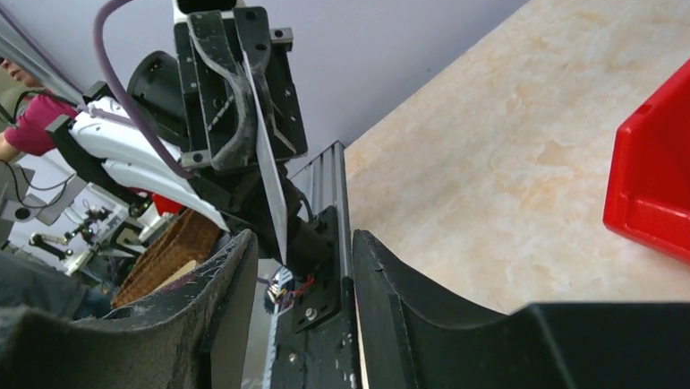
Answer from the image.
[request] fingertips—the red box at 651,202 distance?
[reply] Estimated at 20.9 centimetres.
